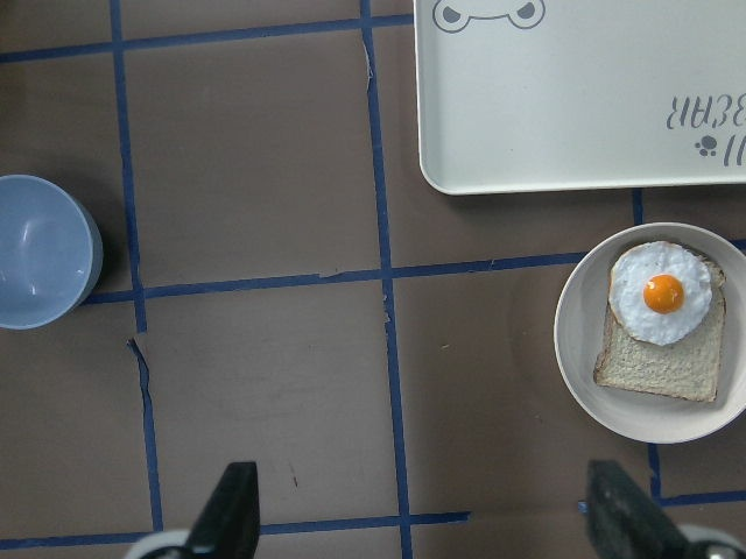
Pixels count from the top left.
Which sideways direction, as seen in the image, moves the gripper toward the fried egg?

Right.

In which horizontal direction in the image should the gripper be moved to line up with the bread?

Right.

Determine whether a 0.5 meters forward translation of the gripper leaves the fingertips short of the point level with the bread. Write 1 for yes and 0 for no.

0

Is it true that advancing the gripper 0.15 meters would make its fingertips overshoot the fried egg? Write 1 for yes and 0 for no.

0

